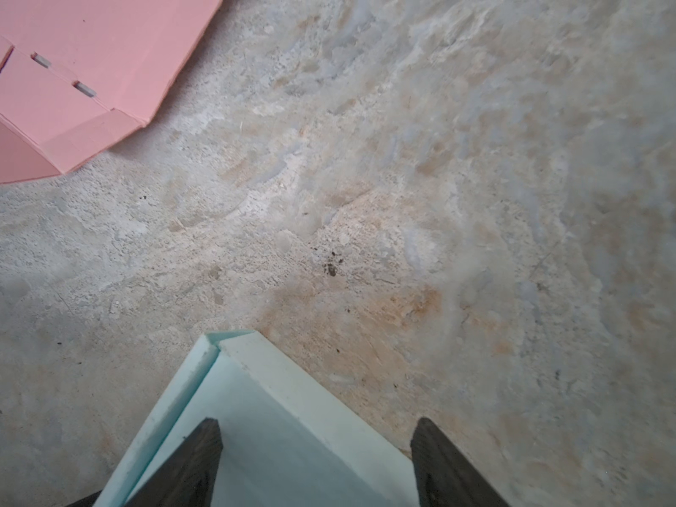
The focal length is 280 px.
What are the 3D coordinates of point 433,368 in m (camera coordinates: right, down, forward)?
(0.041, 0.047, 0.126)

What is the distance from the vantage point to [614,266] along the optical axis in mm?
128

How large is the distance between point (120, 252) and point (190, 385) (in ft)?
0.341

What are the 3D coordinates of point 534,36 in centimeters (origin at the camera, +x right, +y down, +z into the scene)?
(8.8, -9.2, 14.7)

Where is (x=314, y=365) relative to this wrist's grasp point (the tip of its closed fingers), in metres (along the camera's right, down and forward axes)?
(-0.001, -0.007, 0.041)

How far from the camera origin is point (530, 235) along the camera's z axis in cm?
13.2

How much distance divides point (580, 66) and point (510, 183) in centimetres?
5.7

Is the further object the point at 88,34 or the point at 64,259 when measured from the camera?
the point at 88,34

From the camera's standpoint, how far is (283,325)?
13.5 cm

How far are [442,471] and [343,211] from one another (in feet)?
0.335

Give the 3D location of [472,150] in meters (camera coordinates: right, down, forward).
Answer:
(0.060, -0.044, 0.141)

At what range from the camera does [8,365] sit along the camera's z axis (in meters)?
0.146

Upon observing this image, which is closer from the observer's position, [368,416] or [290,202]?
[368,416]

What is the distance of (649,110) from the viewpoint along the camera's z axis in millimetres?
137

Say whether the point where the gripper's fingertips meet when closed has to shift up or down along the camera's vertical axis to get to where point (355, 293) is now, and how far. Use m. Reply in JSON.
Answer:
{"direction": "up", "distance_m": 0.038}

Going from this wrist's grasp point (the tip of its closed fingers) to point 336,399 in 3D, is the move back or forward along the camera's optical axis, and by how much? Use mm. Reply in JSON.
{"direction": "forward", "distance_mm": 35}

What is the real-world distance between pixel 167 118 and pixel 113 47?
0.207ft

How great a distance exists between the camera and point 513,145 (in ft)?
0.458

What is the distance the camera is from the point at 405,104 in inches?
5.82

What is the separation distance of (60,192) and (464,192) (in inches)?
9.00

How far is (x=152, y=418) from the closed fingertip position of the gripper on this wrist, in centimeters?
5.4

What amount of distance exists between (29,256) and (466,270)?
0.246 metres

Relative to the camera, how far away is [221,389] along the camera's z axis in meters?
0.090

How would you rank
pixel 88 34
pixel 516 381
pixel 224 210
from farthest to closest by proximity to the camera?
pixel 88 34
pixel 224 210
pixel 516 381

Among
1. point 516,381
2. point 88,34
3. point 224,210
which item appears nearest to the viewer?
point 516,381

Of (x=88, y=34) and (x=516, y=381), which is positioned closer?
(x=516, y=381)

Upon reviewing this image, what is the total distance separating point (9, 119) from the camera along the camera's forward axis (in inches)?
6.81
